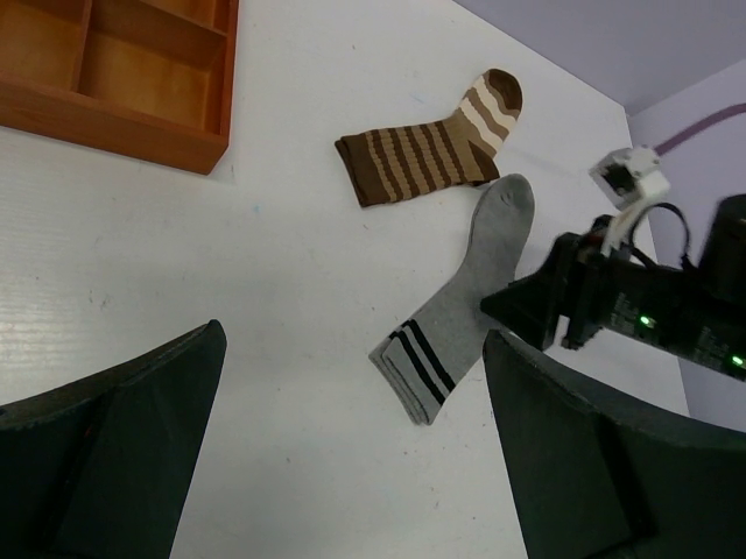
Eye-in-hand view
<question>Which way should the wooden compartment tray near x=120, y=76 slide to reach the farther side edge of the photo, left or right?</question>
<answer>Right</answer>
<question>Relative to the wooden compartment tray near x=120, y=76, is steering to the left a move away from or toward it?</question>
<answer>Toward</answer>
